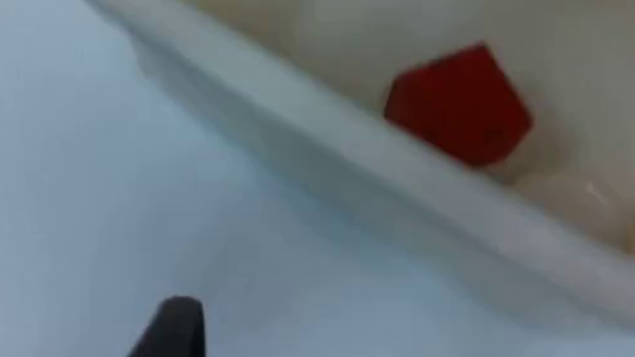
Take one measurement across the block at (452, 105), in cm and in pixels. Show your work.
True span: about 5.9 cm
Opposite edges: (424, 64), (491, 164)
Span in the image = sqrt((491 - 424)^2 + (164 - 64)^2) = 120 px
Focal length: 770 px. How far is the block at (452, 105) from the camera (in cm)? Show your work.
Distance from the camera = focal length * true span / span in the image = 770 * 5.9 / 120 = 37.9 cm
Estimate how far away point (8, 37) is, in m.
0.48
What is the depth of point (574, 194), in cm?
41.5
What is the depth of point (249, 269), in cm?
41.3
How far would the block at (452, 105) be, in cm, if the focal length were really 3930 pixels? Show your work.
Distance from the camera = focal length * true span / span in the image = 3930 * 5.9 / 120 = 193.2 cm
